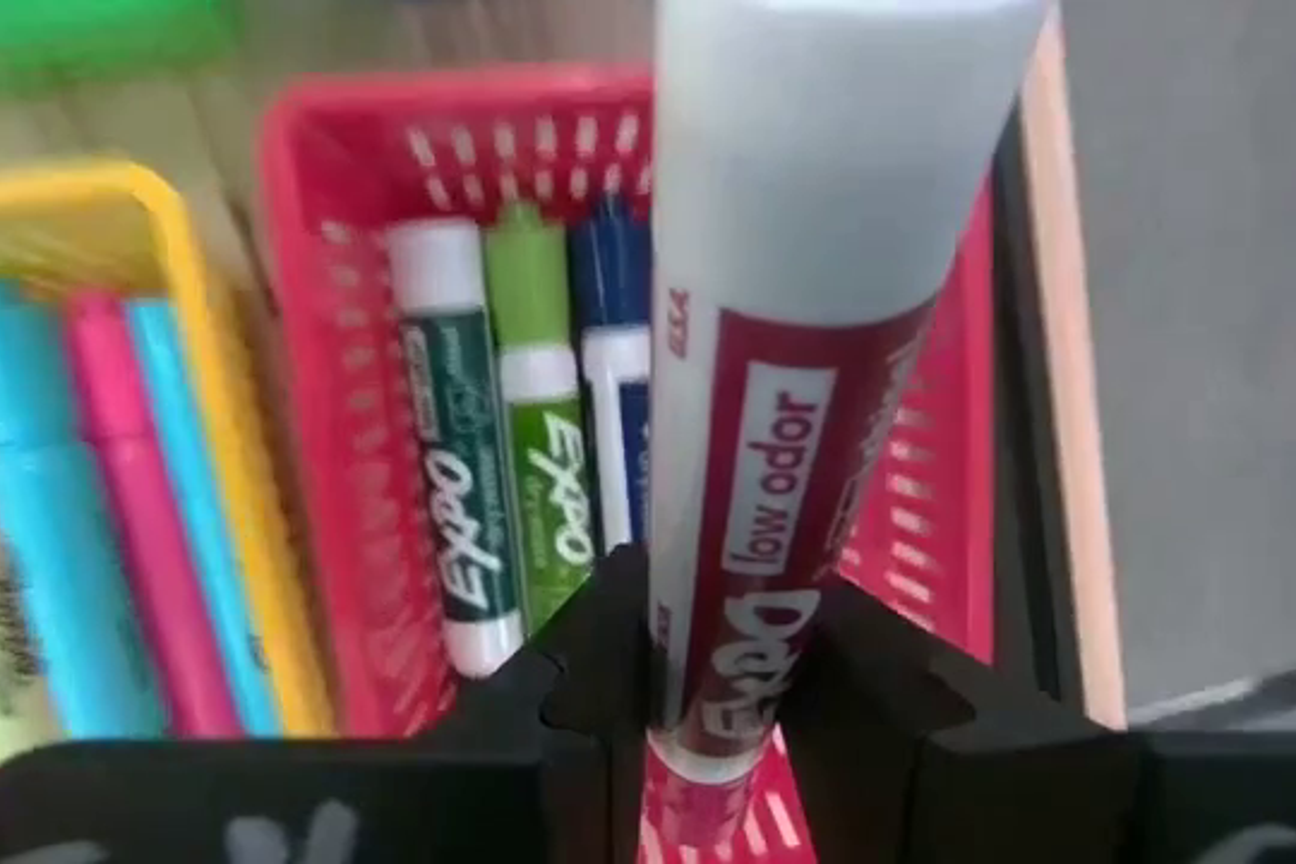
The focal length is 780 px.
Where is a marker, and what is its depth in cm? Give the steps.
Pixel: (433, 248)
Endpoints: (423, 452), (500, 443)
Size in pixels = √((500 - 423)² + (452 - 443)²) = 78 px
Real size ≈ 1.5 cm
Depth = focal length · real size / size in pixels = 780 · 1.5 / 78 = 15.0 cm
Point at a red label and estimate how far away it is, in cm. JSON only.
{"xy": [807, 380], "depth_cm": 5.2}
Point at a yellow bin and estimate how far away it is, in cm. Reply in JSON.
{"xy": [82, 224], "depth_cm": 11.9}
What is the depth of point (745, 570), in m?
0.07
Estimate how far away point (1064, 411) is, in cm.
18.9
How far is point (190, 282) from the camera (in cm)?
11.3
